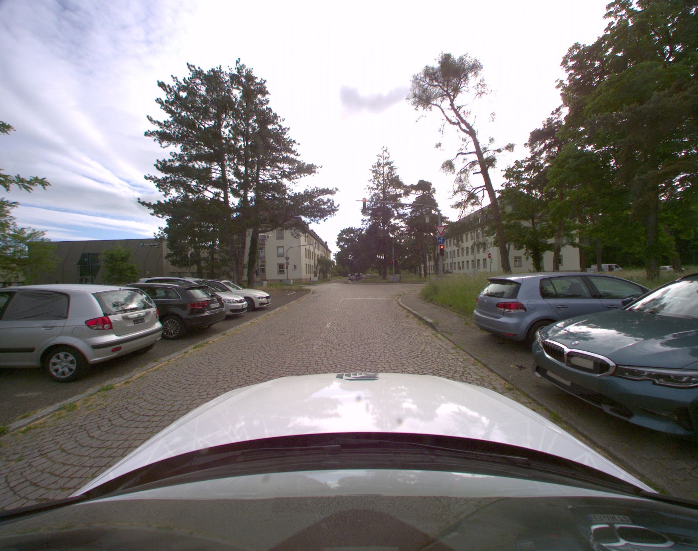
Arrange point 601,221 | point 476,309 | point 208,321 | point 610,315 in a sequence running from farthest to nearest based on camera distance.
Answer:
1. point 601,221
2. point 208,321
3. point 476,309
4. point 610,315

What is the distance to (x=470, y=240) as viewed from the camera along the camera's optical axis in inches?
2588

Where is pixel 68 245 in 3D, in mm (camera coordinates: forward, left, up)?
(53462, 58362, 5703)

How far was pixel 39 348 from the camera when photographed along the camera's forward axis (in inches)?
168

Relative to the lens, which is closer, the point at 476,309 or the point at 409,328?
the point at 476,309

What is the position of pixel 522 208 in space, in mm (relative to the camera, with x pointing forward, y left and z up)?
(29327, -18907, 7239)

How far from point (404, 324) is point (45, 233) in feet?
155

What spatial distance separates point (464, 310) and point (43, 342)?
9777mm

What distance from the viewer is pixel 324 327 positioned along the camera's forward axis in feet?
25.1

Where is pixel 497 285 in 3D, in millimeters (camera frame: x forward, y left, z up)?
(6052, -3331, -266)

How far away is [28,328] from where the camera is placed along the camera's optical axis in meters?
4.09

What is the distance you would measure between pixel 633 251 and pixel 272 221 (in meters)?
28.9

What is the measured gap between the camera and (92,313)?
4.24m

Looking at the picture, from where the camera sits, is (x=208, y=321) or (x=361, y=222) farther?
(x=361, y=222)

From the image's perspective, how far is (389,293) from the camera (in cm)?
2059

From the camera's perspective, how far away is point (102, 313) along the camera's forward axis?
4293 millimetres

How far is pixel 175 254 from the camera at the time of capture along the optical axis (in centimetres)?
4781

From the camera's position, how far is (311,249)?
65210 millimetres

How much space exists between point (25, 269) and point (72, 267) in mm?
28653

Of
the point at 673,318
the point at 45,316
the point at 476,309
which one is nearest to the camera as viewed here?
the point at 673,318

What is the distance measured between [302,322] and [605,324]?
285 inches

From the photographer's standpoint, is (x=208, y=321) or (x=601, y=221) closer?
(x=208, y=321)

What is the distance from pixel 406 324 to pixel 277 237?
49451mm
